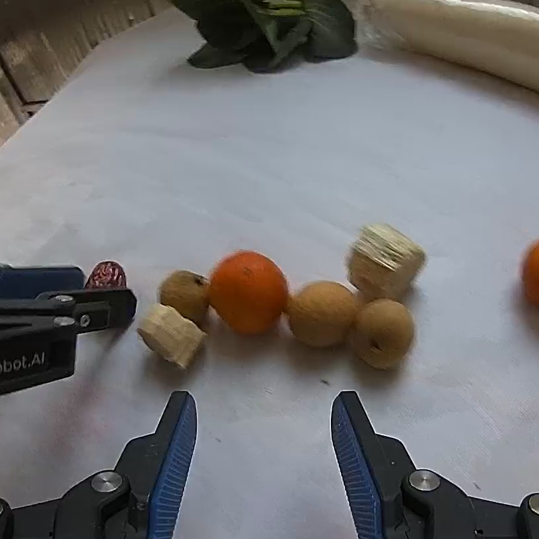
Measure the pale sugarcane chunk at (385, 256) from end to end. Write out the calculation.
Real span ≈ 2.9 cm
Endpoints: (362, 293), (401, 233)
Span in pixels = √((401 − 362)² + (293 − 233)²) = 72 px
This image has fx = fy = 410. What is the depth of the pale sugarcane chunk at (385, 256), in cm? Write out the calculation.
Distance from the camera = focal length × real span / span in pixels = 410 × 2.9 / 72 = 16.5 cm
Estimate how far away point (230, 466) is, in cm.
14.9
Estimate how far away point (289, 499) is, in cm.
13.7
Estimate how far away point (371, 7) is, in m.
0.269
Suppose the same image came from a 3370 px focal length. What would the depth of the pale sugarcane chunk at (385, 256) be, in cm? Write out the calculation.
Distance from the camera = focal length × real span / span in pixels = 3370 × 2.9 / 72 = 135.7 cm
